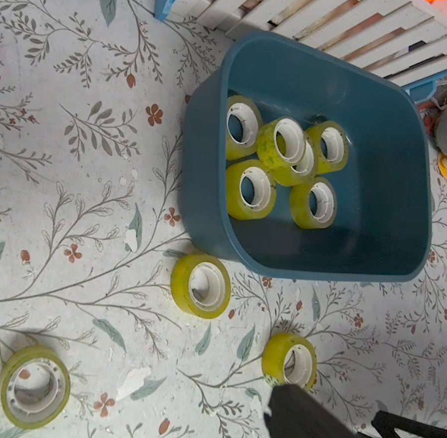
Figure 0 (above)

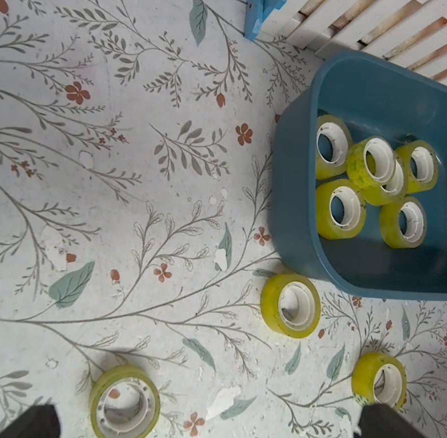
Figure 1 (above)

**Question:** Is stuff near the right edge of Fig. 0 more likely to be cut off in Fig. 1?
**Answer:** yes

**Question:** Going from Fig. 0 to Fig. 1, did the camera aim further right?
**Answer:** no

